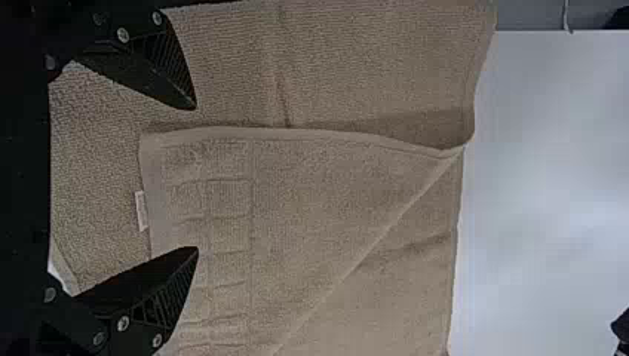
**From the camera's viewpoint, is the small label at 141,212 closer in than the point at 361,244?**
Yep

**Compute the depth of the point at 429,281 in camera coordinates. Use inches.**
13.6 in

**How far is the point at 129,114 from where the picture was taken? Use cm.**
20.6 cm

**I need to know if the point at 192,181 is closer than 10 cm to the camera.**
Nope

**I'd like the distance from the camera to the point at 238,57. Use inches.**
8.6 in

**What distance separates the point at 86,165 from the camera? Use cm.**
20.6 cm

